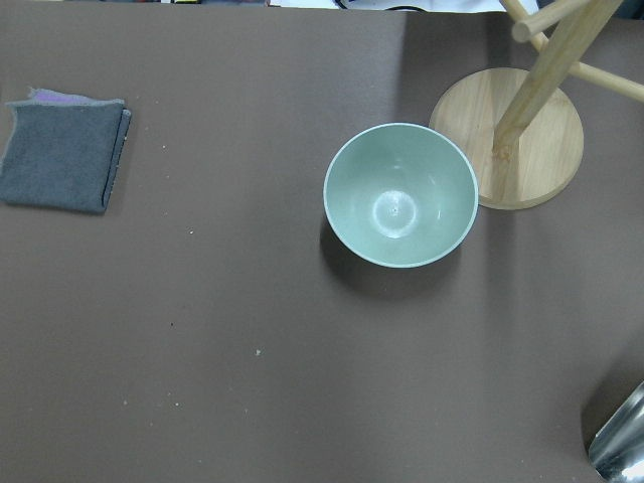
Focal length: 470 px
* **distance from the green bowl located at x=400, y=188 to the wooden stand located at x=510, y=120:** 11.5 cm
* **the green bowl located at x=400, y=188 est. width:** 13.5 cm
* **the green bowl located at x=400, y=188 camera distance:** 45.7 cm
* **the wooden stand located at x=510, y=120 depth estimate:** 41.9 cm
